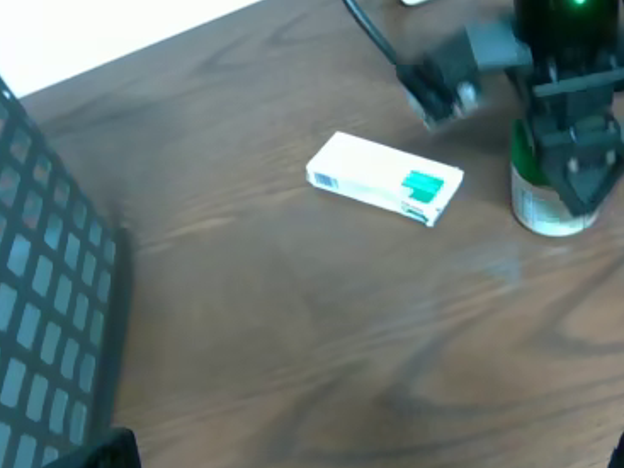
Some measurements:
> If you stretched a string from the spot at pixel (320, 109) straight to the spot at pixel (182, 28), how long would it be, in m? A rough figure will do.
Approx. 0.27 m.
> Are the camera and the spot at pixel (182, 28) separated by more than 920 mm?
No.
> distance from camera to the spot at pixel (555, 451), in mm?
Approx. 318 mm.
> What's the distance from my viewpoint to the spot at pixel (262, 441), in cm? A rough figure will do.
Approx. 38 cm.
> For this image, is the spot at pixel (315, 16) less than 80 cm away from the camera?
Yes.
